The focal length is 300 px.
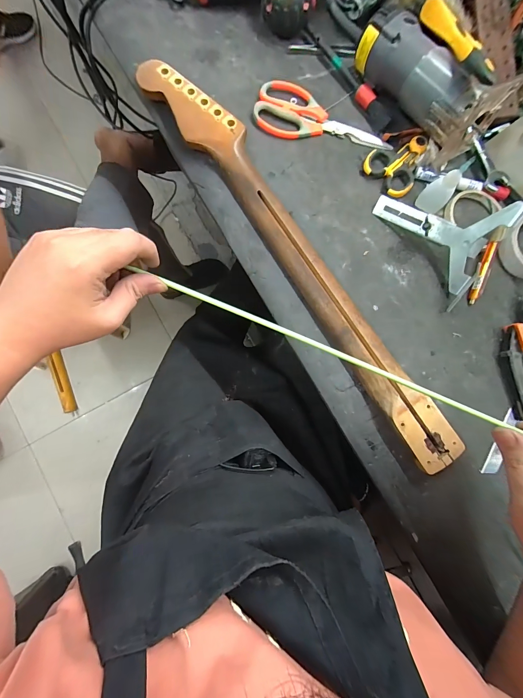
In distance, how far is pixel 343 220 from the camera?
414 mm

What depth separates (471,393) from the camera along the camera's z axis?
380 mm

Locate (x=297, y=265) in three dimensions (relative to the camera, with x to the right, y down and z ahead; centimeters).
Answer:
(4.6, -10.7, 37.8)

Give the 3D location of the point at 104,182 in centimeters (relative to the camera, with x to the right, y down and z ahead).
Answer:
(-31.1, -33.0, 58.6)

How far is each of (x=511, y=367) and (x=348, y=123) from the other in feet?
1.33

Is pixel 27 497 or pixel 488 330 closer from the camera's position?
pixel 488 330

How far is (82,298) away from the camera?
0.24 m

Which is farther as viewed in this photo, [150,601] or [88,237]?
[88,237]

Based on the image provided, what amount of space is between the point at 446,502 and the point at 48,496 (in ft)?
4.00

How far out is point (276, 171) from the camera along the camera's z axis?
421 millimetres

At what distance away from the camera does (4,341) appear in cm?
23.9

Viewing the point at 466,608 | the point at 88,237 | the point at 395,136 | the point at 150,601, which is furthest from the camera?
the point at 395,136

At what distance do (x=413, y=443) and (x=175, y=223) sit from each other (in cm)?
118.9

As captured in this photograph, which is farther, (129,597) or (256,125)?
(256,125)

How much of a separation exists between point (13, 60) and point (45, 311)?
1.77 metres

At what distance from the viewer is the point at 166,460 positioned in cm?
42.1

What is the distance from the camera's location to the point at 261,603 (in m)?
0.22

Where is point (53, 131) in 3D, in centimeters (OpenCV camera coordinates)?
(-88.1, -92.2, 125.0)

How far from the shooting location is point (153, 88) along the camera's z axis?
39.9cm

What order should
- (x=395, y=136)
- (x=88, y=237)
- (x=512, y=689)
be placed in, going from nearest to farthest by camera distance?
(x=88, y=237), (x=512, y=689), (x=395, y=136)

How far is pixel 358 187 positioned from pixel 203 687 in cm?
52.4

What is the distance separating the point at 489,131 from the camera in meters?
0.45

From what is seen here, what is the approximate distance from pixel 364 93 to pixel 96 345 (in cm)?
108.9
